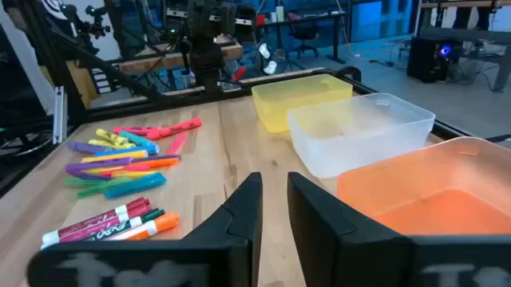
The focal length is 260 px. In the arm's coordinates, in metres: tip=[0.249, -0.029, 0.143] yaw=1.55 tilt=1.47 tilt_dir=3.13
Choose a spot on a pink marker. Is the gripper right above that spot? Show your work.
Pink marker: at (50, 237)
Spot straight below the gripper: below the image
Offset right in the image ≈ -0.270 m
Offset up in the image ≈ 0.131 m
Image right, in the arm's axes = (cos(yaw), sin(yaw)) = (cos(1.55), sin(1.55)) = (0.021, 1.000)
Image up, in the arm's axes = (-sin(yaw), cos(yaw)) = (-1.000, 0.021)
Move = offset right × image right + offset up × image up = -0.270 × (0.021, 1.000) + 0.131 × (-1.000, 0.021) = (-0.137, -0.267) m
Target = tip + move = (0.249, -0.029) + (-0.137, -0.267) = (0.112, -0.296) m
Distance to move = √((-0.137)² + (-0.267)²) = 0.300 m
Lined up (within 0.02 m)? 0.300 ≥ 0.02, so no
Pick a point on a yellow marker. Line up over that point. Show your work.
Yellow marker: at (140, 154)
Spot straight below the gripper: below the image
Offset right in the image ≈ -0.237 m
Offset up in the image ≈ 0.325 m
Image right, in the arm's axes = (cos(yaw), sin(yaw)) = (cos(1.55), sin(1.55)) = (0.021, 1.000)
Image up, in the arm's axes = (-sin(yaw), cos(yaw)) = (-1.000, 0.021)
Move = offset right × image right + offset up × image up = -0.237 × (0.021, 1.000) + 0.325 × (-1.000, 0.021) = (-0.330, -0.230) m
Target = tip + move = (0.249, -0.029) + (-0.330, -0.230) = (-0.081, -0.259) m
Distance to move = √((-0.330)² + (-0.230)²) = 0.402 m
Lined up before moving (within 0.02 m)? 0.402 ≥ 0.02, so no
